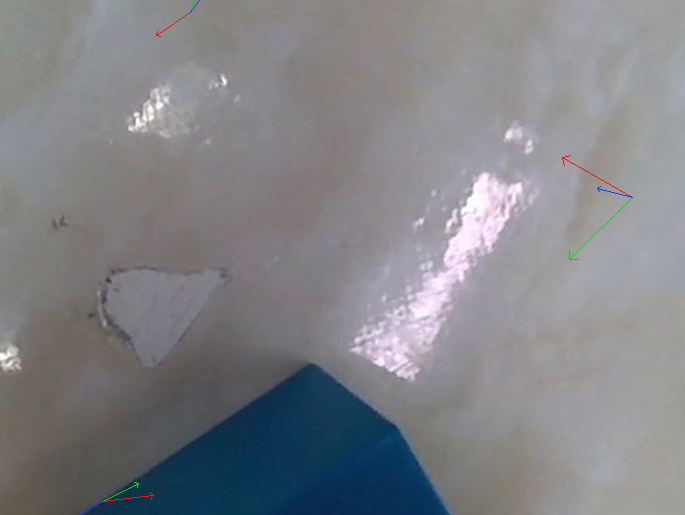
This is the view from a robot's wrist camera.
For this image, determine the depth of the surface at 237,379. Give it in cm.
10 centimeters
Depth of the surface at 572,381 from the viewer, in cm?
11 centimeters
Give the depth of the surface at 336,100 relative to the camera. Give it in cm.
10 centimeters
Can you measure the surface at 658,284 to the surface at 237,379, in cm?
7 centimeters
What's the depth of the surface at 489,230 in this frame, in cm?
11 centimeters
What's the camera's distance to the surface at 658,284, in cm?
12 centimeters
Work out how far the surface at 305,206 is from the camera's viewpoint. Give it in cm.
10 centimeters
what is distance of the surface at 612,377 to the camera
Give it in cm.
12 centimeters
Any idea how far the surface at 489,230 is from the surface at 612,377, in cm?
3 centimeters
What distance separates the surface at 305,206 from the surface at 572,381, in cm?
5 centimeters
